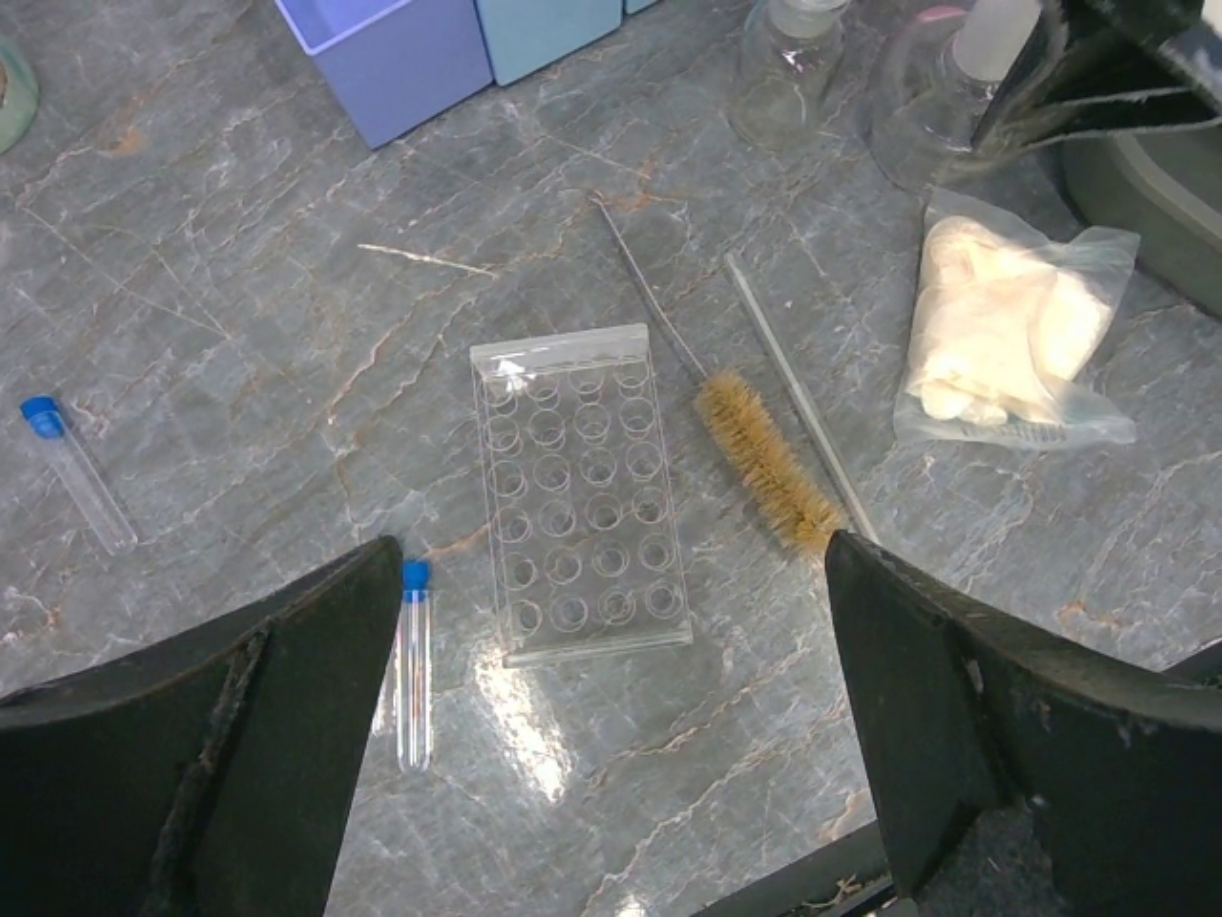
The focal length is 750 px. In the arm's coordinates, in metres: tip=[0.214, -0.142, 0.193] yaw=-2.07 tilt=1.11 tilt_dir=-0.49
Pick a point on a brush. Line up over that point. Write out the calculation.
Brush: pixel (795, 507)
Where the gripper would land: (622, 600)
Offset right in the picture ≈ 0.074 m
Offset up in the picture ≈ 0.038 m
Picture right, in the arm's axes = (cos(yaw), sin(yaw)) = (cos(-2.07), sin(-2.07)) = (-0.479, -0.878)
Picture up, in the arm's axes = (-sin(yaw), cos(yaw)) = (0.878, -0.479)
Move = offset right × picture right + offset up × picture up = 0.074 × (-0.479, -0.878) + 0.038 × (0.878, -0.479) = (-0.002, -0.083) m
Goal = tip + move = (0.214, -0.142) + (-0.002, -0.083) = (0.212, -0.225) m
Distance to move = √((-0.002)² + (-0.083)²) = 0.083 m
Lined up before moving (within 0.02 m)? 0.083 ≥ 0.02, so no
